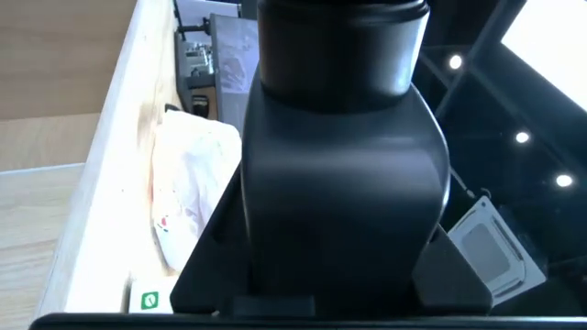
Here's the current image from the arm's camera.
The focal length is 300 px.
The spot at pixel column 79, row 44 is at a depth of 96 centimeters.
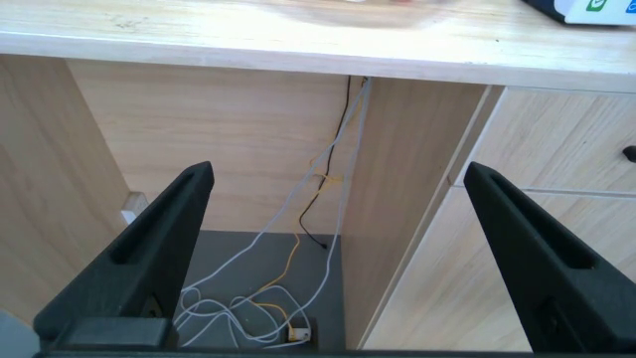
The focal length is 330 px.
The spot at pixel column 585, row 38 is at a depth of 33 centimeters.
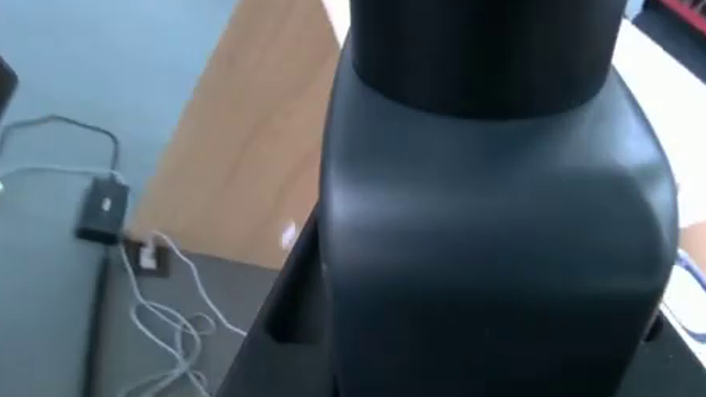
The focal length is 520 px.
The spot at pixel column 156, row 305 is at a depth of 141 centimeters.
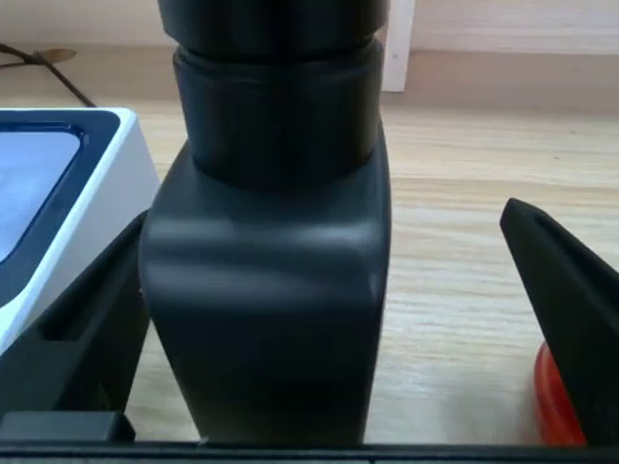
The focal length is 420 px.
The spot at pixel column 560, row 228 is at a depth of 11 centimeters.
